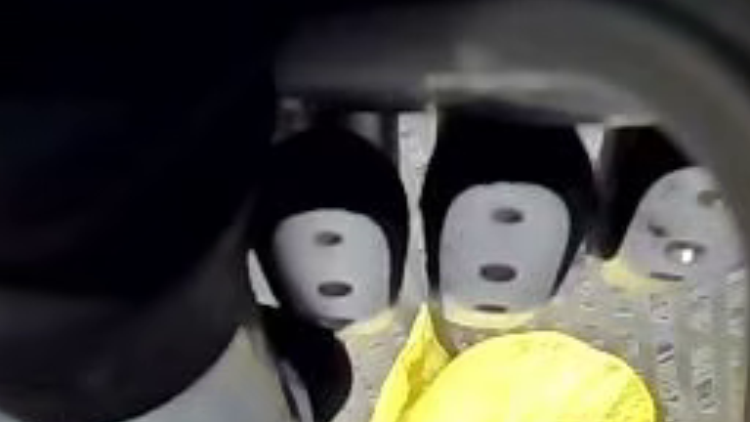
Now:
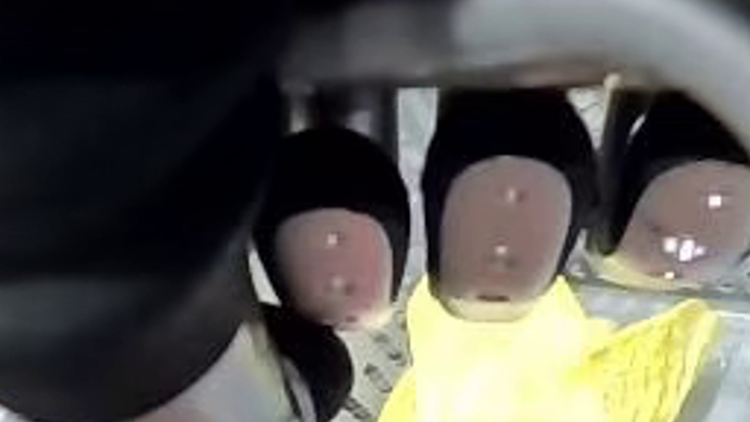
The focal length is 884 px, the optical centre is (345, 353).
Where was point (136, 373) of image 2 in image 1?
on the gripper
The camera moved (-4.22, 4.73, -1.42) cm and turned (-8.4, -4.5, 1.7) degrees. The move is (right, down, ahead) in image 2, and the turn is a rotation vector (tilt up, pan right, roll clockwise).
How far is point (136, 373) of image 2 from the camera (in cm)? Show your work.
In image 1: it moves with the camera, so can't triangulate
Estimated depth ~ 8.2 cm
